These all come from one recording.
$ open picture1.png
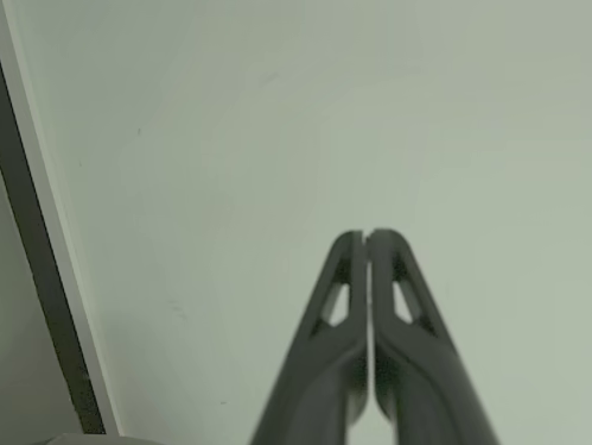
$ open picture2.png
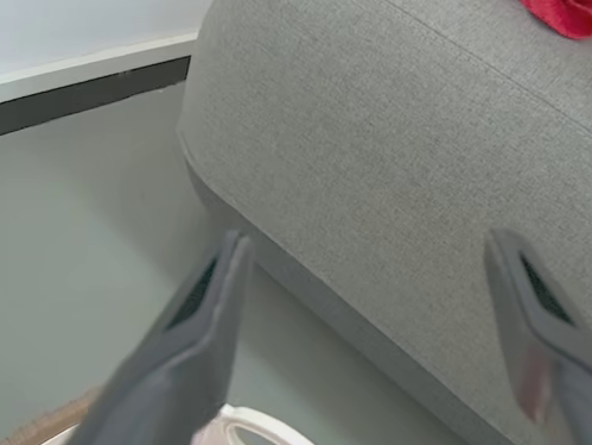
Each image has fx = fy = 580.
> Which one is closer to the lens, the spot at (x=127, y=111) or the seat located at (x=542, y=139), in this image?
the seat located at (x=542, y=139)
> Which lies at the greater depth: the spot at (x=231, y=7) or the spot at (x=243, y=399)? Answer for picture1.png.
the spot at (x=243, y=399)
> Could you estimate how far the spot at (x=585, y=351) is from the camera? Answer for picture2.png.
approximately 0.074 m
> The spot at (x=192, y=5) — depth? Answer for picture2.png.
approximately 0.740 m
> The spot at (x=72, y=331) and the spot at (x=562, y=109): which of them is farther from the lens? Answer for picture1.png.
the spot at (x=72, y=331)
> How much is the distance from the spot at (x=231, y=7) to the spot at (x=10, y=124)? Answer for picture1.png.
approximately 0.328 m
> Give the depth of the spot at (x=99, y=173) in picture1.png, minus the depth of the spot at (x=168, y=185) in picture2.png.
0.130 m
